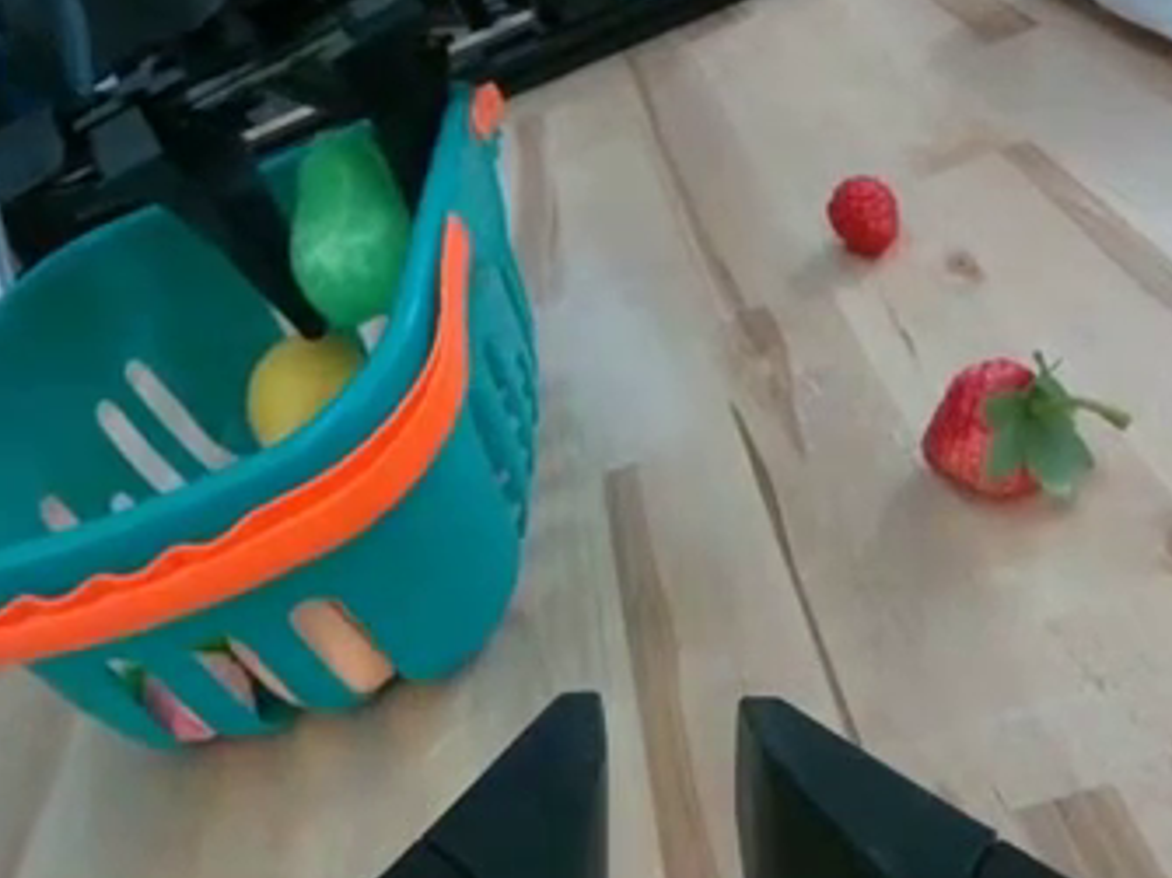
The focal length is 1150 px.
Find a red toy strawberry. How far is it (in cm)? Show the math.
Position in the image: (1002, 445)
Edges: (948, 386), (1078, 475)
Apparent size = √((1078 − 948)² + (475 − 386)²) = 158 px
Actual size ≈ 3.7 cm
Depth = focal length × actual size ÷ apparent size = 1150 × 3.7 ÷ 158 = 26.9 cm
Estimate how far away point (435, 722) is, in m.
0.30
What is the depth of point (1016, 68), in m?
0.46
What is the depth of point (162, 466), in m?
0.39
